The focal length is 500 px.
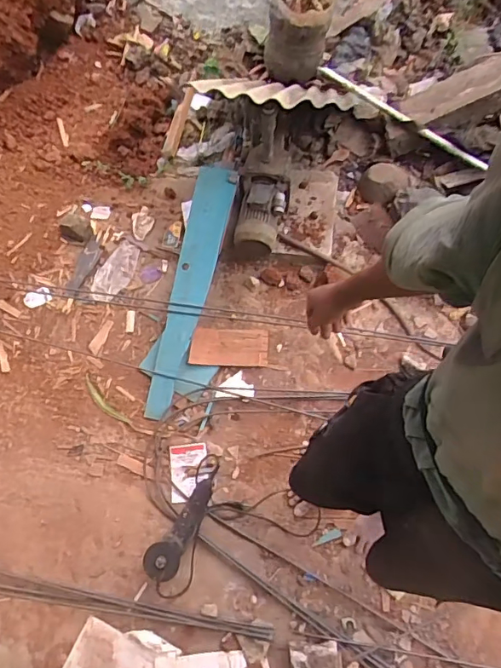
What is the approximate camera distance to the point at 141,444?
5.151ft

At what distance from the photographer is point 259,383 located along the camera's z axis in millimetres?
1623

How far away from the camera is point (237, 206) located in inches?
67.96

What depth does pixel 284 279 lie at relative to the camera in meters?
1.764

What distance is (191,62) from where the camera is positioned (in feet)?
7.469

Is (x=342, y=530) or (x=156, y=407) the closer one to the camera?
(x=342, y=530)

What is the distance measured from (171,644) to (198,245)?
1.184 metres

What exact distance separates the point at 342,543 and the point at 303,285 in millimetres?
839

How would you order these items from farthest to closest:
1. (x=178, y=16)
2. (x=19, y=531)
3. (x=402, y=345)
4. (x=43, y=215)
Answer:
(x=178, y=16) → (x=43, y=215) → (x=402, y=345) → (x=19, y=531)

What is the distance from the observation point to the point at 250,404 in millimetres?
1588

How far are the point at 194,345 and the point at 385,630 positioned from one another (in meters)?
0.979

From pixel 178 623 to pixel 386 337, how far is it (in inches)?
40.86

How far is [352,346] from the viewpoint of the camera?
1.646m

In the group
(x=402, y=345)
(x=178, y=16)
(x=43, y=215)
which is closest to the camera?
(x=402, y=345)

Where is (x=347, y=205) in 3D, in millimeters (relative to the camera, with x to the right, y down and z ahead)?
(367, -487, 1896)

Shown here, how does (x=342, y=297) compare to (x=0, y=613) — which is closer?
(x=342, y=297)

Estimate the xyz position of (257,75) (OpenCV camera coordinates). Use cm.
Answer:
(3.3, -117.6, 226.8)

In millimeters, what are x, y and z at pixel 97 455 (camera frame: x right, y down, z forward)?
(-477, 378, 1555)

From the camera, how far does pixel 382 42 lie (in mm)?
2506

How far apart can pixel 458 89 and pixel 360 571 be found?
5.839ft

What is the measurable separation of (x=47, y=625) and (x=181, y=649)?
0.377 meters

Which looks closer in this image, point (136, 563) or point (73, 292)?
point (136, 563)

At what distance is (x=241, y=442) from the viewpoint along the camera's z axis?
155.9 centimetres
